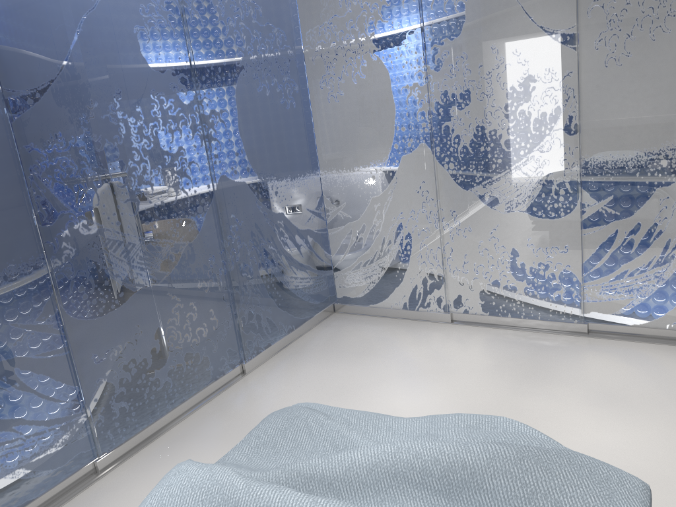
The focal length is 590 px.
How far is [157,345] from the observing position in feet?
9.97

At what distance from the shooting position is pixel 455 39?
343 cm

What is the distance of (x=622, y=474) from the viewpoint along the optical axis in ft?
5.15

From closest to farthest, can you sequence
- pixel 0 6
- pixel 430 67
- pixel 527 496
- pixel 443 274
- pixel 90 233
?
pixel 527 496
pixel 0 6
pixel 90 233
pixel 430 67
pixel 443 274

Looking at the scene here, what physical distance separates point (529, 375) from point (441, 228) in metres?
1.12

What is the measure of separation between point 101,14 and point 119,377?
5.62 feet

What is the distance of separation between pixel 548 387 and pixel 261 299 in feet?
5.77

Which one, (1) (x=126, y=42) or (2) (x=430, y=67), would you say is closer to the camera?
(1) (x=126, y=42)

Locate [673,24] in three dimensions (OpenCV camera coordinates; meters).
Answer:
(1.66, -1.13, 2.89)

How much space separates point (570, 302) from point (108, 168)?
2.69 metres

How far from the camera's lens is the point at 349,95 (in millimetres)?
3865

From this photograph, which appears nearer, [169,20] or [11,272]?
[11,272]

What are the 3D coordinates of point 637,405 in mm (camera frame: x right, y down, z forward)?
(1407, 715, 2751)

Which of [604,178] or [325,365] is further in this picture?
[325,365]

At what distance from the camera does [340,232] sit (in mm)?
4212

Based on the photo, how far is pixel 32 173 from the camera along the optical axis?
8.02 ft

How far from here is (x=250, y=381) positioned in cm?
350

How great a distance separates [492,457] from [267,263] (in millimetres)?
2383

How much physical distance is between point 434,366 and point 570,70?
1.80 meters

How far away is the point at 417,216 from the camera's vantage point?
12.7ft

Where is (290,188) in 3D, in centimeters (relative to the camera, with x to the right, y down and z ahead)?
(-32, -44, 394)

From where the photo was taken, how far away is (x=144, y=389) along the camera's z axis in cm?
298

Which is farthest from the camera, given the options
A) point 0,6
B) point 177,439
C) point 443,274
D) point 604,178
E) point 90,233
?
point 443,274
